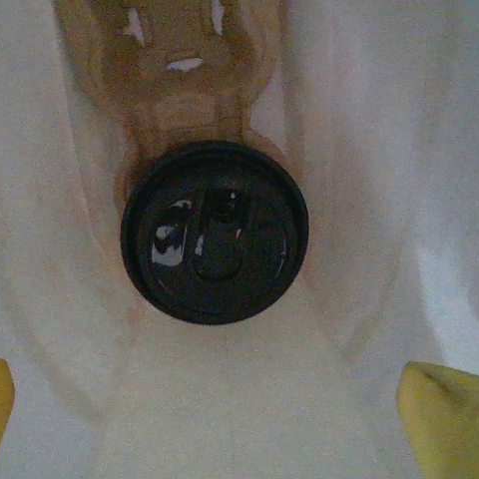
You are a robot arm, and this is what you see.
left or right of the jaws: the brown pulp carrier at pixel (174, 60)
For alignment with the brown pulp carrier at pixel (174, 60), the direction of travel is left.

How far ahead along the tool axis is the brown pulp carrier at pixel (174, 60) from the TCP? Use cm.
Only counting the approach direction, the brown pulp carrier at pixel (174, 60) is forward of the fingertip plane by 19.2 centimetres.

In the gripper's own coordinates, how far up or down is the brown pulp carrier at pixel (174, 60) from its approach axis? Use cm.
The up/down offset of the brown pulp carrier at pixel (174, 60) from the tool axis, in the tool frame, is 6.3 centimetres up.

